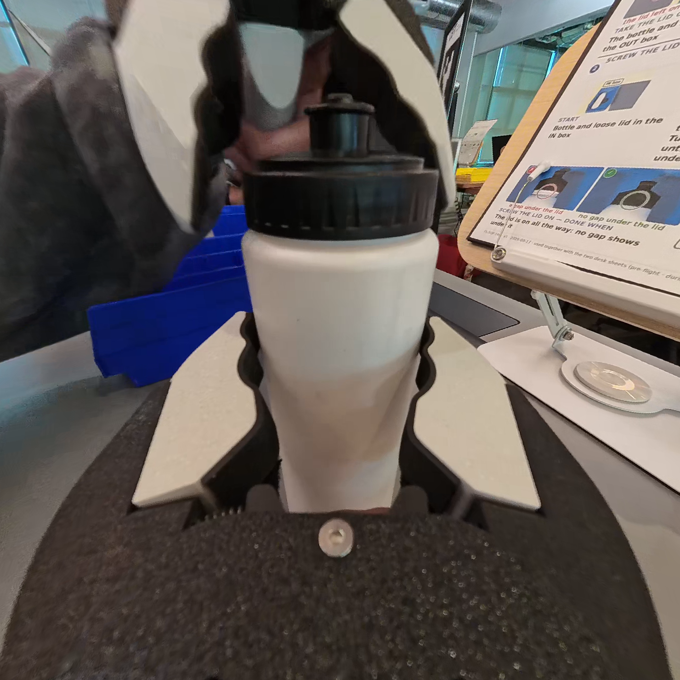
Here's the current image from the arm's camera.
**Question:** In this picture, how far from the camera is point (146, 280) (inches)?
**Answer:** 10.2 inches.

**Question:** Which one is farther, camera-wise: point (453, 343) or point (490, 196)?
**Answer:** Point (490, 196).

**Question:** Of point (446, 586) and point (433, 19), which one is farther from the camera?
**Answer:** Point (433, 19).

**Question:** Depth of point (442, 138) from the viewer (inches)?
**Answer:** 4.1 inches.

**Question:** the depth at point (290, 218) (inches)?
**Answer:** 3.0 inches.

